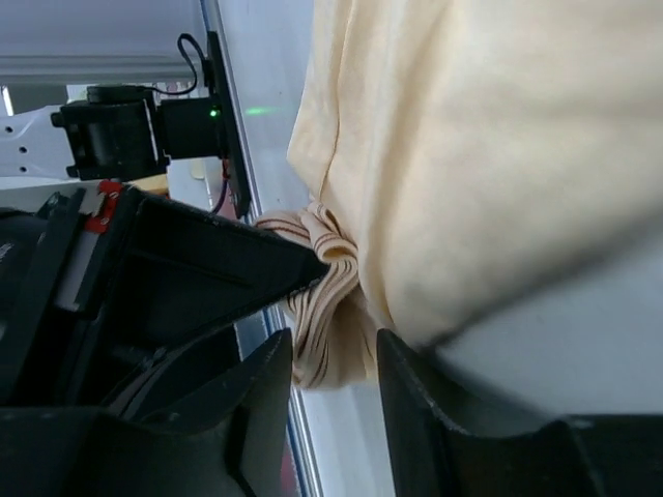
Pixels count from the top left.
<question>the point at (10, 260) vs the point at (169, 90), which is further away
Reply in plain English.</question>
<answer>The point at (169, 90) is the more distant one.</answer>
<question>is the camera less than 19 cm away from the point at (367, 242)
Return a boolean.</question>
<answer>true</answer>
<question>Which one is closer to the lens, the point at (17, 146) or the point at (341, 125), in this image? Reply in plain English.</question>
<answer>Going with the point at (341, 125).</answer>
<question>Which one is closer to the lens, the point at (230, 223) or the point at (65, 230), in this image? Reply in plain English.</question>
<answer>The point at (65, 230) is nearer.</answer>
<question>I'd like to know the distance between the point at (341, 125) and the point at (230, 223). Reply in plain English.</question>
<answer>They're about 5.7 cm apart.</answer>
